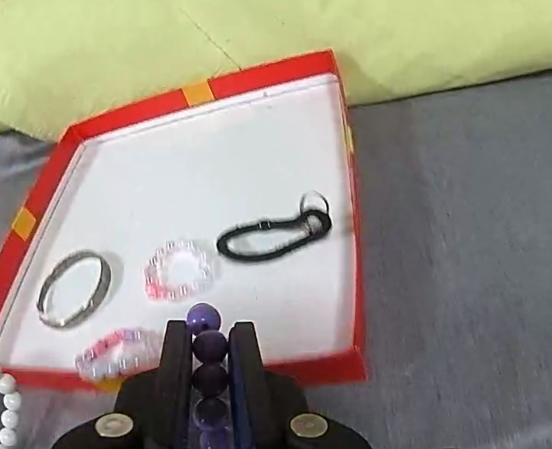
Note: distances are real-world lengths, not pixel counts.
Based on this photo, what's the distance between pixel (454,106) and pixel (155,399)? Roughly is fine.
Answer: 34 centimeters
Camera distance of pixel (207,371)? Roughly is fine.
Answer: 12 centimeters
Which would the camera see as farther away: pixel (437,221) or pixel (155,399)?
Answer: Pixel (437,221)
